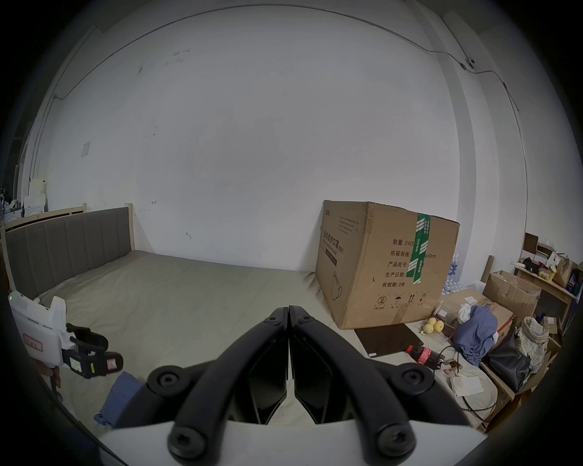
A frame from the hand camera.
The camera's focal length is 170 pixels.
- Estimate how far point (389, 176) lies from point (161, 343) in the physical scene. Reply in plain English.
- It comes to 1.558 metres.
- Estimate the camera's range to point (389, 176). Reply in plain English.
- Looks like 1.096 metres.
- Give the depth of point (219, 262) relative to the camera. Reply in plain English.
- Somewhere near 1.159 metres.
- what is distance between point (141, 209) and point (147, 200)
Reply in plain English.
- About 0.102 metres apart.
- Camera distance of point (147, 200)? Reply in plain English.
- Approximately 1.023 metres.
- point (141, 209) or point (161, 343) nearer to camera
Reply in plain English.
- That would be point (161, 343).
